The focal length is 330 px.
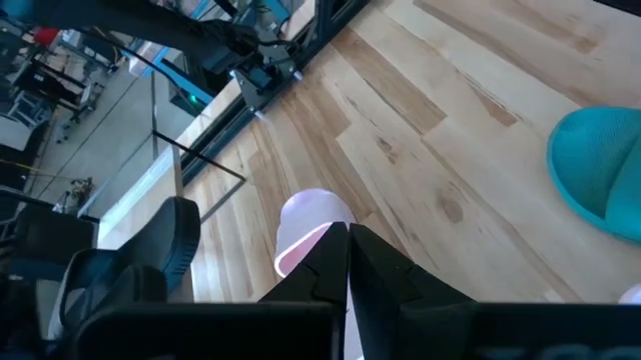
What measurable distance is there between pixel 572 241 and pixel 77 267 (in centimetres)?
49.9

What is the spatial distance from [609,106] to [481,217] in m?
0.138

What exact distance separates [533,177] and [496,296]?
11.8 cm

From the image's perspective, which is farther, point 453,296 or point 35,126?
point 35,126

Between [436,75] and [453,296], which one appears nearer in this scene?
[453,296]

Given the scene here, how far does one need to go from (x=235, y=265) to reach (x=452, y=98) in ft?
1.289

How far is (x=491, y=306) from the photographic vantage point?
0.115ft

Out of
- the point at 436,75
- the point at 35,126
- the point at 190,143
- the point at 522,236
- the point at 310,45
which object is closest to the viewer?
the point at 522,236

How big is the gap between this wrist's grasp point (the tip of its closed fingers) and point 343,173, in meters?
0.343

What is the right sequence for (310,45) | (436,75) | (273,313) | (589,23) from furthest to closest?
1. (310,45)
2. (436,75)
3. (589,23)
4. (273,313)

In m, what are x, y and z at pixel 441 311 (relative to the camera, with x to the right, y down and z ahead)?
(0.016, 0.018, 0.044)

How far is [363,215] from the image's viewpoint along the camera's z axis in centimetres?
40.5

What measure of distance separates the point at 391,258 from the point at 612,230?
0.259m

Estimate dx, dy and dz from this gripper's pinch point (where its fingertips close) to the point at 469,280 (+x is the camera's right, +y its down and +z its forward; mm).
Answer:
(129, 74, 196)

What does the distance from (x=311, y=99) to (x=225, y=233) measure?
27.4 cm

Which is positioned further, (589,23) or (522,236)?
(589,23)

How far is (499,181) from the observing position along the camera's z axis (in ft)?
1.062

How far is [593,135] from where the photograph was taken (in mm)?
267

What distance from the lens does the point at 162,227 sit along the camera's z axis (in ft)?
1.107

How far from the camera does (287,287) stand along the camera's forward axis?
0.062m

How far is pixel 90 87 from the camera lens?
460.4cm

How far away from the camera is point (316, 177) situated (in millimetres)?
477

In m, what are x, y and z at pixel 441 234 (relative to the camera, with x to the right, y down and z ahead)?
(0.124, 0.054, 0.338)

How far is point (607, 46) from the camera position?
1.017 ft

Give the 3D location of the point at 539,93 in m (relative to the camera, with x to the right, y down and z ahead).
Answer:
(0.224, -0.093, 0.332)

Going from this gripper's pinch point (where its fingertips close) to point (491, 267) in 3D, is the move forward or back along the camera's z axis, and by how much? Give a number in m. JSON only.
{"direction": "forward", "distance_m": 0.189}

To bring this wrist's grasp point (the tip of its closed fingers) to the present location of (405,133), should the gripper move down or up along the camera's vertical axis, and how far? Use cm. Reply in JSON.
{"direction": "up", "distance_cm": 8.2}
